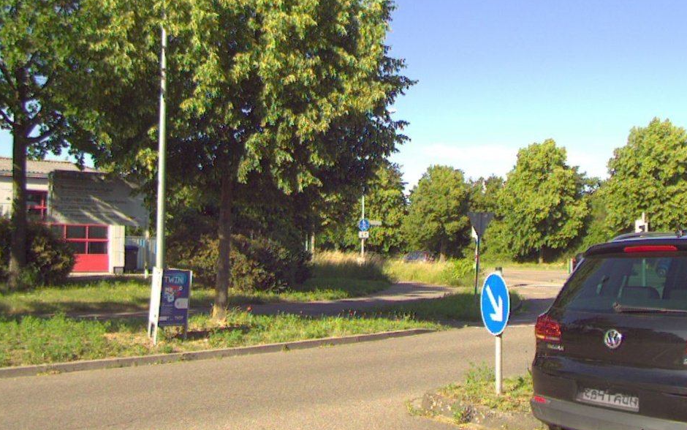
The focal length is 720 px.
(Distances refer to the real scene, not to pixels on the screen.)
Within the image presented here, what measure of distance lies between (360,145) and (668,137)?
55.7 meters

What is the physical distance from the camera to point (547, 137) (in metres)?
71.4

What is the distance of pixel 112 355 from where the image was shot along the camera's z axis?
1007cm

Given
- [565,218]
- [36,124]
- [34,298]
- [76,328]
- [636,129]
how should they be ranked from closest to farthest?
[76,328]
[34,298]
[36,124]
[636,129]
[565,218]

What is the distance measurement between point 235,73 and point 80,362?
5278 mm

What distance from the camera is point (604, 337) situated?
4494 mm

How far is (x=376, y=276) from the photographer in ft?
99.6

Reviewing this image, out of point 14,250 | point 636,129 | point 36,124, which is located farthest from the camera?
point 636,129

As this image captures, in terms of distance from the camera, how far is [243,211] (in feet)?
76.8

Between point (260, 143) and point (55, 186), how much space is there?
11.7 metres

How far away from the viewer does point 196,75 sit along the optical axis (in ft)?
38.7

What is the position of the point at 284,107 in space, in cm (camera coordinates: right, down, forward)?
(-99, -171, 1198)

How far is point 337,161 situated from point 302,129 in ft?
6.51

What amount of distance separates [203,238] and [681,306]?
18976 millimetres

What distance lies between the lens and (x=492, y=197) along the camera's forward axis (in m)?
81.3

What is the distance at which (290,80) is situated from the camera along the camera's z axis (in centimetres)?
1182

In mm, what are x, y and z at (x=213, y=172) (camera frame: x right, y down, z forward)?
(-2480, -765, 13537)

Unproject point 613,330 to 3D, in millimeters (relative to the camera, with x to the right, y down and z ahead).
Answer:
(1640, 684, 4503)

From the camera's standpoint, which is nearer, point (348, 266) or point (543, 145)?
point (348, 266)

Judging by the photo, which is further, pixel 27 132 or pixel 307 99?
pixel 27 132

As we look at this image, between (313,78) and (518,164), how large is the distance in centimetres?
6268

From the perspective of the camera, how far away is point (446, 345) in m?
12.1

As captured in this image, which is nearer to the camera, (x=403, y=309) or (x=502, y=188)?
(x=403, y=309)
